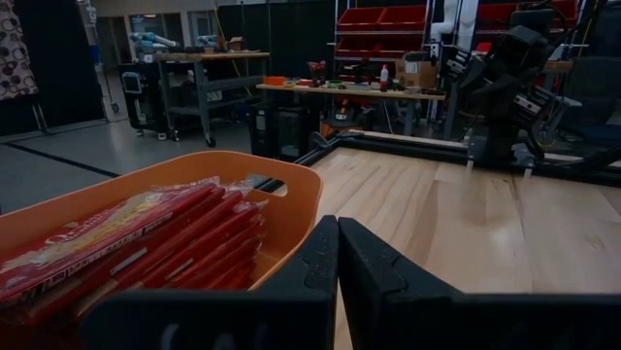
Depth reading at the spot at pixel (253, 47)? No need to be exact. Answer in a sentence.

It's roughly 14 ft from the lens.

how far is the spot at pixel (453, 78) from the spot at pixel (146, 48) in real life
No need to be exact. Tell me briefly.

Roughly 14 ft in a straight line.

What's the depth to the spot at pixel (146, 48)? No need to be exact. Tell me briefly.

Approximately 13 ft.

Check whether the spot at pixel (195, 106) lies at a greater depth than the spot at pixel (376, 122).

Yes

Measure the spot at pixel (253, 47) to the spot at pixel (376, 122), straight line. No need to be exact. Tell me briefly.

Straight line: 7 ft.

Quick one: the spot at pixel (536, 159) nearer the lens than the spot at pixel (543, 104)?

No

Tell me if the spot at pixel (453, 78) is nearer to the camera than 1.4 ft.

No

